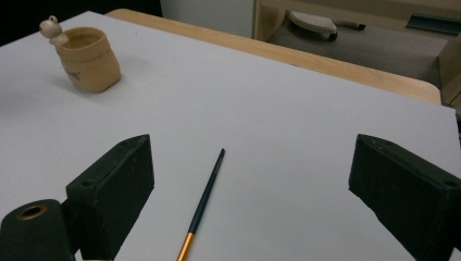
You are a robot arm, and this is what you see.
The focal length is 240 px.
* **the tan sack-shaped pot end-to-end length:** 104 mm
* **the tan sack-shaped pot breadth:** 71 mm
* **dist the dark pencil at (x=202, y=203) to the tan sack-shaped pot at (x=88, y=60):** 269 mm
